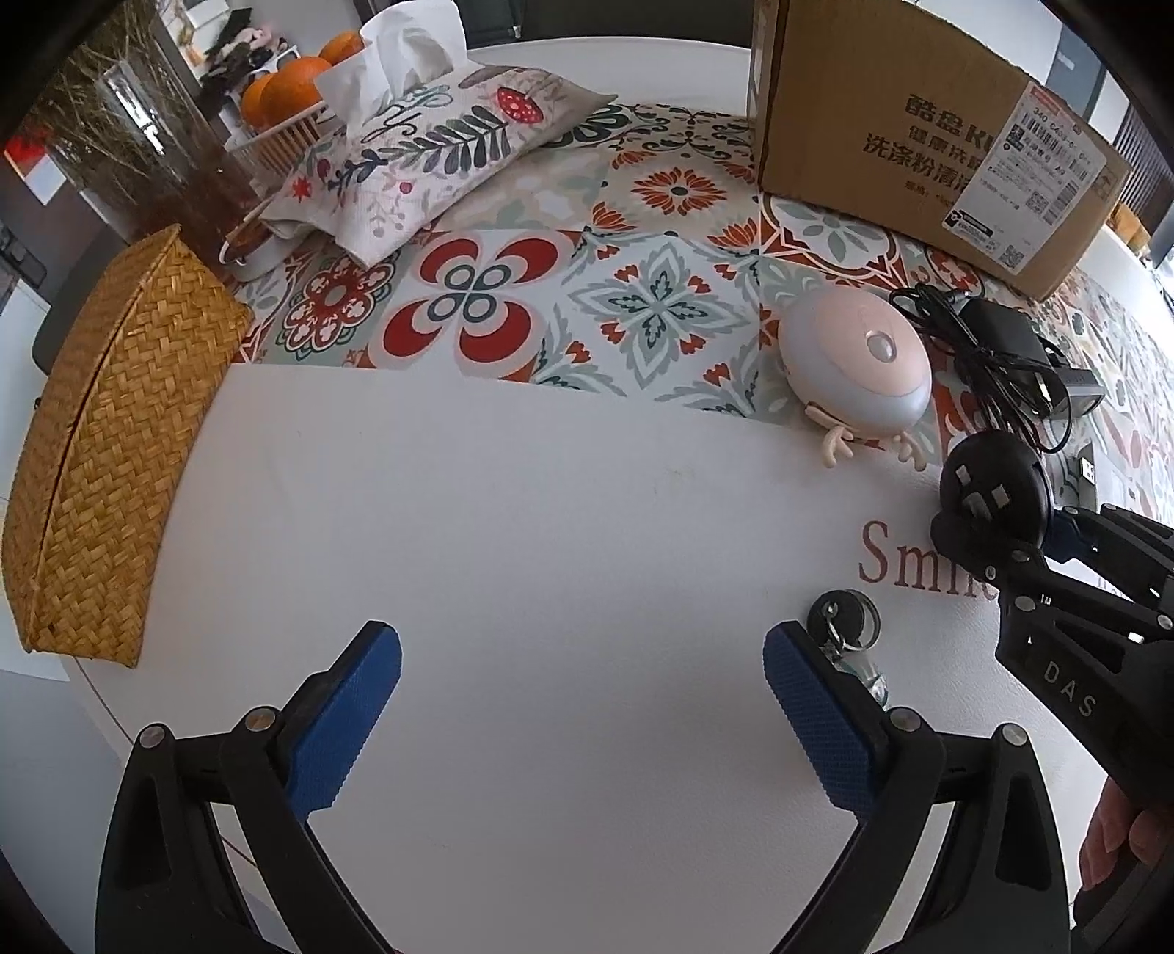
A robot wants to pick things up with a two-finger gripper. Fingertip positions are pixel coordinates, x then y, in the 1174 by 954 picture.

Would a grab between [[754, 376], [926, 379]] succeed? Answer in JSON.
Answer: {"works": true}

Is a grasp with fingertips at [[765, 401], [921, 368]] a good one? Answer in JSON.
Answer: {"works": true}

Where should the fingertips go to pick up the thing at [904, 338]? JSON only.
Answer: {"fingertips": [[754, 379], [933, 404]]}

